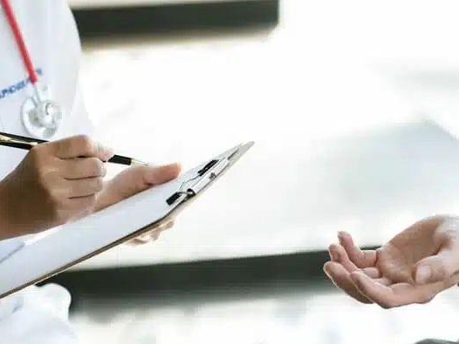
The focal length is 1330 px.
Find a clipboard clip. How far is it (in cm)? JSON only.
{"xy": [200, 180], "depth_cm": 111.5}
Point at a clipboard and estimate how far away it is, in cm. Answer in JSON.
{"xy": [80, 241], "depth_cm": 111.8}
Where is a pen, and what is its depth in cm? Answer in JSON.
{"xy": [36, 141], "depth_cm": 118.2}
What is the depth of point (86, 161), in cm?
112.0
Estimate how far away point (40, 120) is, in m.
1.31
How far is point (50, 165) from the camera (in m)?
1.12
